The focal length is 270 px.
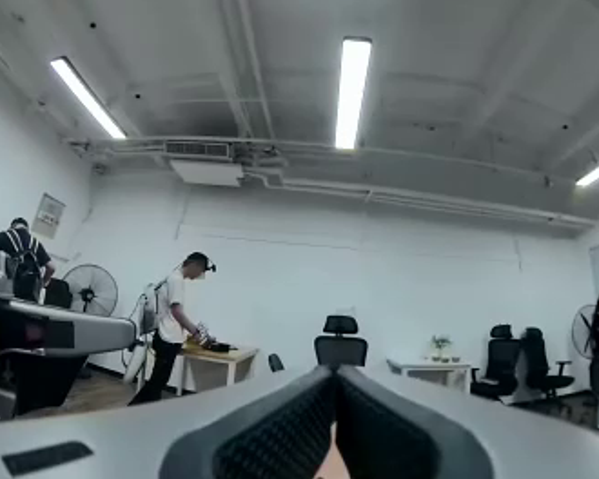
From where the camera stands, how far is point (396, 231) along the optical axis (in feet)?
11.777

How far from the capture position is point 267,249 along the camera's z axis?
3.669m

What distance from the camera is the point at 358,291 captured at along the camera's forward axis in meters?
3.403

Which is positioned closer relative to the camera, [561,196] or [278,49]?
[278,49]

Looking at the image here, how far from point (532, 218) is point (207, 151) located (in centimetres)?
451.4

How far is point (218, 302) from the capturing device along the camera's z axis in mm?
3516

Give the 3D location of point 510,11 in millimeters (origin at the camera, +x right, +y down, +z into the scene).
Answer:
(1846, -2085, 1588)

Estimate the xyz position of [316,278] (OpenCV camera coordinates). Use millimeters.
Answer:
(218, 504, 3498)

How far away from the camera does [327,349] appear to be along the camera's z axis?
2.369 metres

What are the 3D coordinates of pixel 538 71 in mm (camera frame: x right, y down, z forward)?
(2515, -1829, 2004)

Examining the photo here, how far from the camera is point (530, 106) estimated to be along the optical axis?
8.043 ft

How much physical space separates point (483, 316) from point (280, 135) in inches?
150.96

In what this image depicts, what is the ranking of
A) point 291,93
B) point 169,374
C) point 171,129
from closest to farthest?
point 169,374 < point 291,93 < point 171,129

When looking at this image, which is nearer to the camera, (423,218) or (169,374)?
(169,374)

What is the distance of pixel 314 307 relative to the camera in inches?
133.50

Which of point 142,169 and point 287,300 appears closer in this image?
point 287,300

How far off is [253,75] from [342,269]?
258.5 centimetres

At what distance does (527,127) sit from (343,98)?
282.3cm

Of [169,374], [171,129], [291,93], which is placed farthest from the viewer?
[171,129]

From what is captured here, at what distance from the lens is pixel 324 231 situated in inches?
144.82

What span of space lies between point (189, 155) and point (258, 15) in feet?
5.937

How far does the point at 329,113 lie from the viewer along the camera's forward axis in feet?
10.908

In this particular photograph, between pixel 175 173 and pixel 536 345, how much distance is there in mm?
5950
